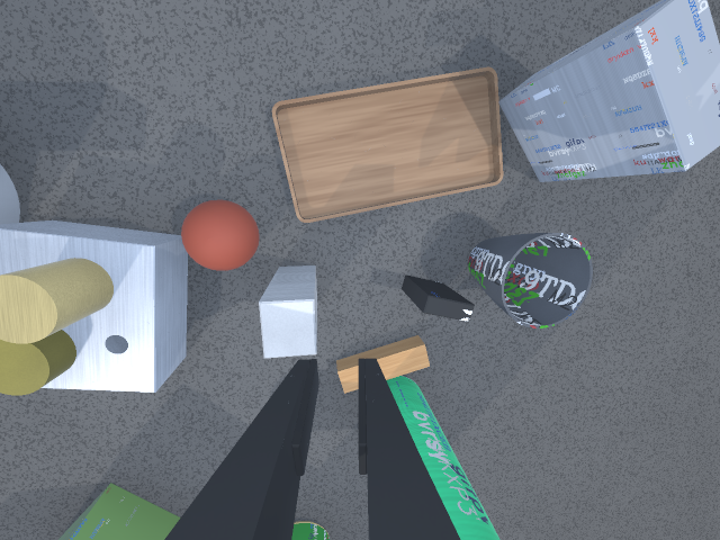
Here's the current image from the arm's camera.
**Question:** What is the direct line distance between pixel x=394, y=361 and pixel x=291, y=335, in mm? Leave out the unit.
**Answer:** 106

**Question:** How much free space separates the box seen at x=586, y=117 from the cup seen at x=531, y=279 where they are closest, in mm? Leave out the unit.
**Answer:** 39

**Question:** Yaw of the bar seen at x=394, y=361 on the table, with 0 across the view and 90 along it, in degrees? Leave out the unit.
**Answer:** 15

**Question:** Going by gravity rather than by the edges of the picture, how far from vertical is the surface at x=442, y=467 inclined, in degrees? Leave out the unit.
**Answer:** 0

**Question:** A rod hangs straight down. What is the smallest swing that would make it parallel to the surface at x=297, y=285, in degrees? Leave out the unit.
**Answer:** 0

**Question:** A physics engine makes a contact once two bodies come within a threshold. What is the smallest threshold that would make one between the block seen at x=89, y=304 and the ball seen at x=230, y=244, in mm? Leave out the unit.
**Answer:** 7

